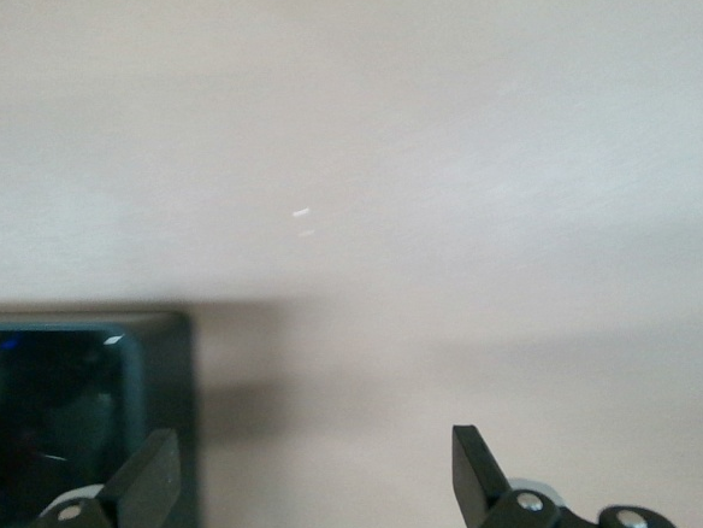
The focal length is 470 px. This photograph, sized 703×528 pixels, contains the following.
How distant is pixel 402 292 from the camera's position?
30.4 centimetres

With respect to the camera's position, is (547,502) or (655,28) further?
(655,28)

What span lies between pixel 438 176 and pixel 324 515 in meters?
0.24

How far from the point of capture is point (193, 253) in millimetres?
309

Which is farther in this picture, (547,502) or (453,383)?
(453,383)

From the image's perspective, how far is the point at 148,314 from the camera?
0.28 meters

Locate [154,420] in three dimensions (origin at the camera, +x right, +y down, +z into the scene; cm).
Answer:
(-10.2, 8.1, 23.8)

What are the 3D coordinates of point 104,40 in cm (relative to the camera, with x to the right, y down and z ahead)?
(-16.3, -14.7, 30.2)

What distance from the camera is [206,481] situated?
0.31 m

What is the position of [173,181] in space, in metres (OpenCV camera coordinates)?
(-0.118, -0.055, 0.307)

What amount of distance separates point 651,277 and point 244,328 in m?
0.27

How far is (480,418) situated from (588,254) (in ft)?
0.41

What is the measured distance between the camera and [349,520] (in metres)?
0.31

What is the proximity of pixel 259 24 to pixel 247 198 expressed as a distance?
0.368 ft

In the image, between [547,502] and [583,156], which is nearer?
[547,502]

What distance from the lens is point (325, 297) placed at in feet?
1.00

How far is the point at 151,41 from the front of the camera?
0.30 meters

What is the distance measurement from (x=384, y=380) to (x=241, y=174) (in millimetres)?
165

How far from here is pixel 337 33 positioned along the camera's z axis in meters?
0.30

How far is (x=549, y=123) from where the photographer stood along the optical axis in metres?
0.29

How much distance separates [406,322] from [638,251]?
0.507ft
